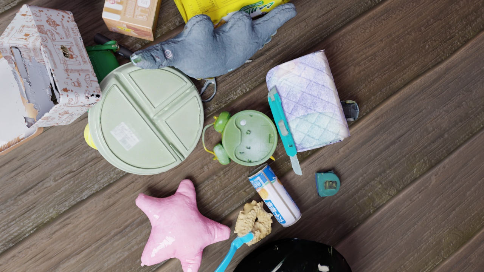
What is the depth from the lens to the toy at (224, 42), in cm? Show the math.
Edge pixels: (131, 59), (296, 9)
Actual size across the line of sight ≈ 33.8 cm
Apparent size = √((296 - 131)² + (59 - 9)²) = 172 px
Focal length ≈ 350 px
Depth = focal length · actual size / apparent size = 350 · 33.8 / 172 = 68.8 cm
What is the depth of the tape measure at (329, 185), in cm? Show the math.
Edge pixels: (327, 171), (327, 196)
Actual size across the line of sight ≈ 5.7 cm
Apparent size = 196 - 171 = 25 px
Depth = focal length · actual size / apparent size = 350 · 5.7 / 25 = 79.8 cm
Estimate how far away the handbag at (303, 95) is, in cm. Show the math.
Edge pixels: (293, 59), (320, 147)
Actual size across the line of sight ≈ 19.6 cm
Apparent size = √((320 - 293)² + (147 - 59)²) = 92 px
Depth = focal length · actual size / apparent size = 350 · 19.6 / 92 = 74.6 cm
